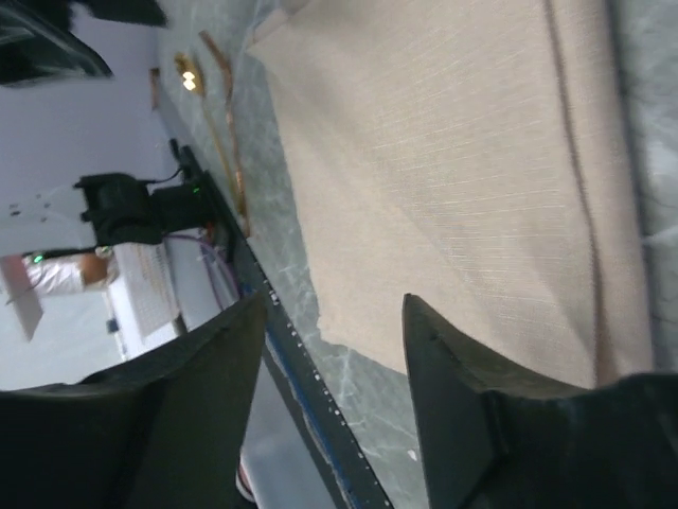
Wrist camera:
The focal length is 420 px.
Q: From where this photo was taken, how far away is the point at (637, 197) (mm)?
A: 137 mm
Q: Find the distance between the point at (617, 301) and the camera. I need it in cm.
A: 15.0 cm
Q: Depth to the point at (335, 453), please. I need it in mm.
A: 400 mm
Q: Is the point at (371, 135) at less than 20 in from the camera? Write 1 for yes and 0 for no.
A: 1
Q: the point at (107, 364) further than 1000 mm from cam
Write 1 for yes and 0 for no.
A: 1
